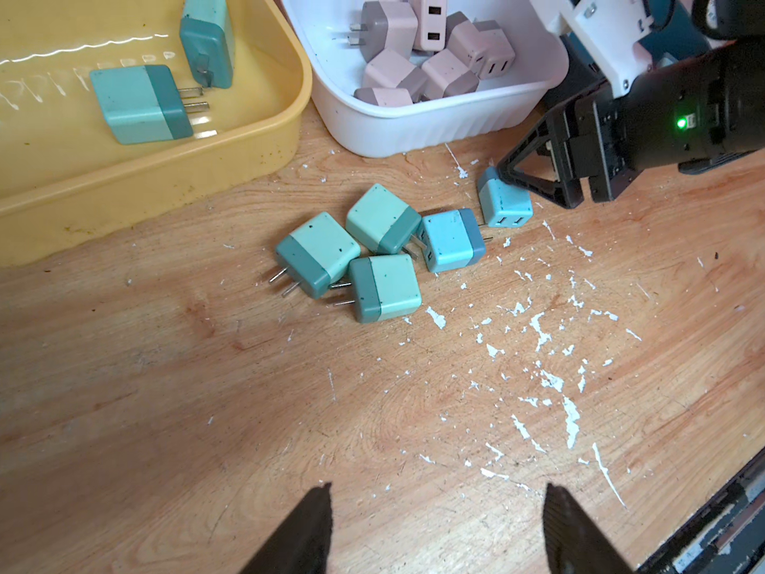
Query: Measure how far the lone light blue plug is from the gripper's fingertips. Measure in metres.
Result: It's 0.261 m.
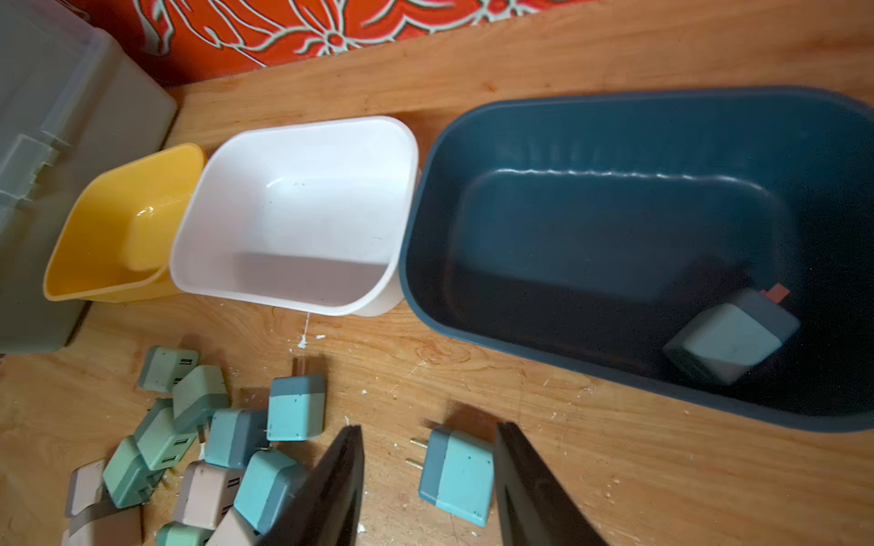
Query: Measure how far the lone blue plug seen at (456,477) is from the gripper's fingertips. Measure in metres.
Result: It's 0.127 m.
